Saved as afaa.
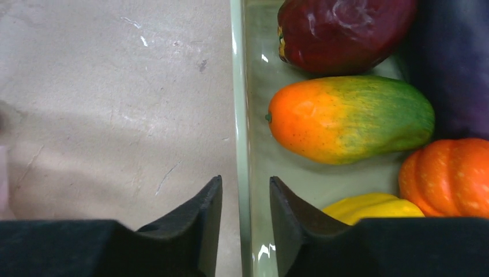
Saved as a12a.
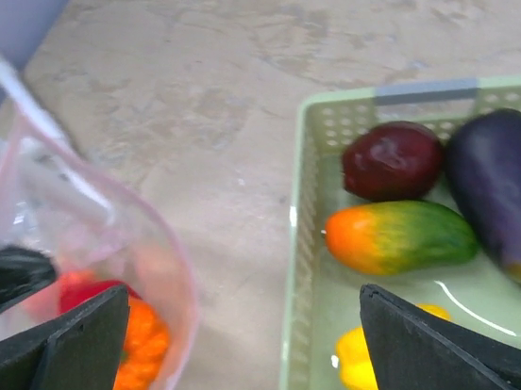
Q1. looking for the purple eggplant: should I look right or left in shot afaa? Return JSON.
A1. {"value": "right"}

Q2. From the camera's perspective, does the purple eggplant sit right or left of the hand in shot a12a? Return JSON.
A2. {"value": "right"}

